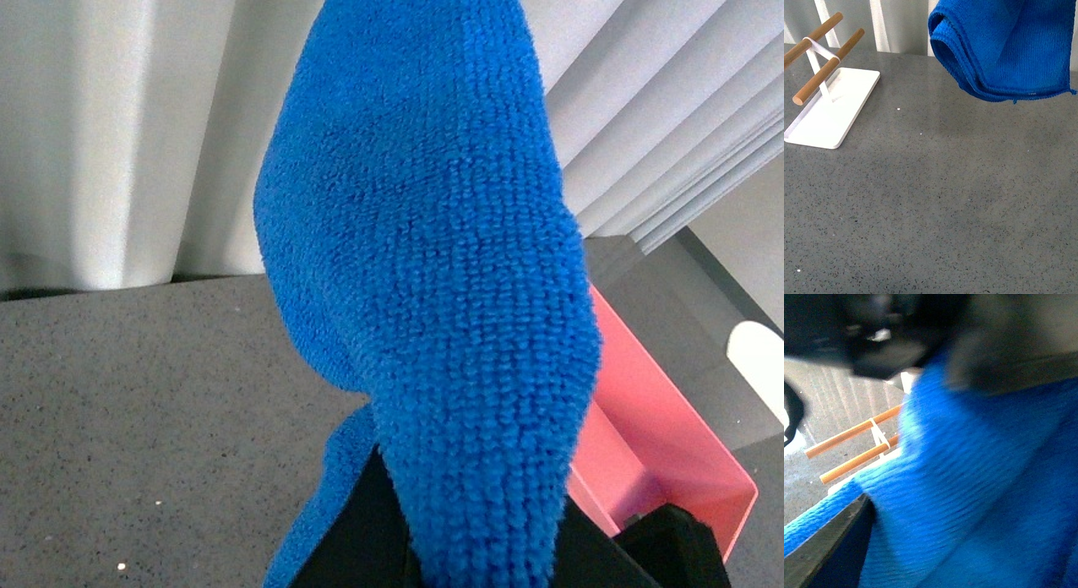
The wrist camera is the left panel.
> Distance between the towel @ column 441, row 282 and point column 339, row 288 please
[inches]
Around 0.8 inches
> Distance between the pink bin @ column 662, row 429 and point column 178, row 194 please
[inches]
Around 24.0 inches
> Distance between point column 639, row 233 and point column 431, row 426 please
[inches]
Around 43.5 inches
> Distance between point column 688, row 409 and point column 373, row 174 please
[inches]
Around 24.8 inches
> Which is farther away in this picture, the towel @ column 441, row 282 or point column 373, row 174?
Point column 373, row 174
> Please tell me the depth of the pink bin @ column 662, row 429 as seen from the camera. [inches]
Around 23.9 inches
